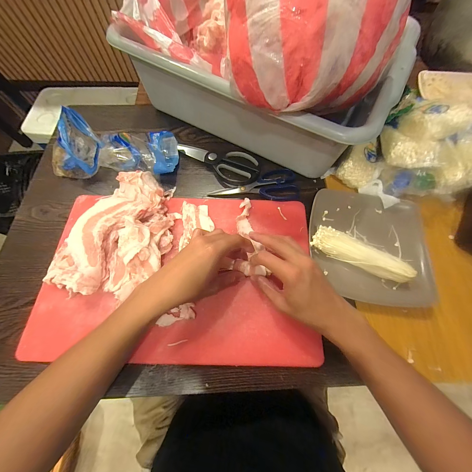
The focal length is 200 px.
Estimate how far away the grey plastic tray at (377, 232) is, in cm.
35.9
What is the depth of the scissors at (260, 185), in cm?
39.2
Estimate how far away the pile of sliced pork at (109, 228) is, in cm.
31.6
